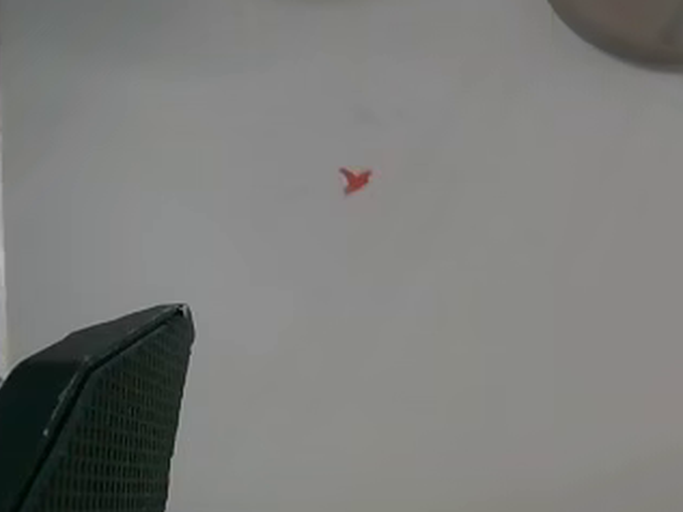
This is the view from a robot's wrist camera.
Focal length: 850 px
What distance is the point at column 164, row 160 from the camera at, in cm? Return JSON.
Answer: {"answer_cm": 32.9}
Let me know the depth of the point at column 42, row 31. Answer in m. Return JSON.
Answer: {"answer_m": 0.350}
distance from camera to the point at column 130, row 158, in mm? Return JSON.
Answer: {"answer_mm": 329}
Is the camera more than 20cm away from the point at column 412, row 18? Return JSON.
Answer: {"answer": true}
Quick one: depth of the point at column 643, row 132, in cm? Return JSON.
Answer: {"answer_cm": 34.2}
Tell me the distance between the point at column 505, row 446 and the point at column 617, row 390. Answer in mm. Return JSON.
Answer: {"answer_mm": 46}
